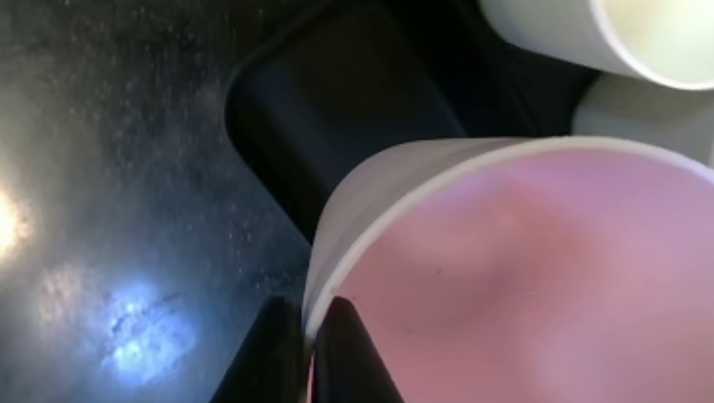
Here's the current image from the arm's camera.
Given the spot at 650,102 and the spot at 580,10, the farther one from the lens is the spot at 650,102.
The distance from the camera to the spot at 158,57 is 21 cm.
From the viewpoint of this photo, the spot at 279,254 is 24 cm away.
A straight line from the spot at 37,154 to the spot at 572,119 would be 21 cm long.
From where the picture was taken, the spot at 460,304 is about 16 cm away.
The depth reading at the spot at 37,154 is 21 cm.
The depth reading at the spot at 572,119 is 27 cm.
